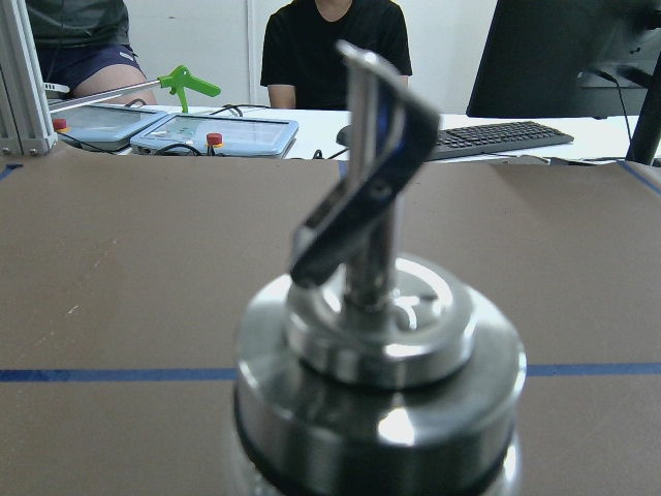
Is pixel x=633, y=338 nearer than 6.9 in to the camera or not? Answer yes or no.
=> No
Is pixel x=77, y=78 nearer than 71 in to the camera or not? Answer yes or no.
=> Yes
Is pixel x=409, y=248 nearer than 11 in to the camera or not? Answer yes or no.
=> No
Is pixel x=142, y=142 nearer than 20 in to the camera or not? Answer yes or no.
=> No
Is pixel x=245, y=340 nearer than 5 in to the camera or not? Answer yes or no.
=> Yes
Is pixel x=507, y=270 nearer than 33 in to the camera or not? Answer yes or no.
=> Yes
